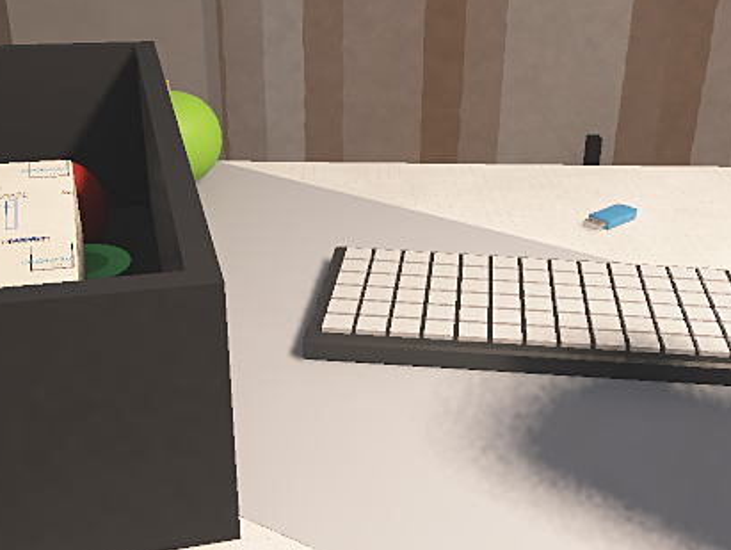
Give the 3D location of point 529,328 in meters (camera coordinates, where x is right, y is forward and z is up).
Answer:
(0.092, 0.556, -0.030)

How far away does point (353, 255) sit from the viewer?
64.3 cm

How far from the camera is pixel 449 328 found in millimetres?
555

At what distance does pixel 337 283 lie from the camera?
607 mm

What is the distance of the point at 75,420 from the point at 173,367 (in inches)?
1.62

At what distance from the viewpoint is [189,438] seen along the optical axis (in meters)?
0.39

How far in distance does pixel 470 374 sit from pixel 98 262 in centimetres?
24.8

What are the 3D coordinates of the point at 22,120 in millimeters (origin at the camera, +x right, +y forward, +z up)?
(-235, 707, 106)

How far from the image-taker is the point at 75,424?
0.38 metres

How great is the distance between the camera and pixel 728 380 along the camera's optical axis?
53.0 centimetres

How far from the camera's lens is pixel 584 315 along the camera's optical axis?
570 millimetres

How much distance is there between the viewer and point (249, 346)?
570 mm

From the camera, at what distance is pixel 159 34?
2.82 m

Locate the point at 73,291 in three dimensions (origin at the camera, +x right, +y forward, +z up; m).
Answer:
(-0.103, 0.361, -0.006)
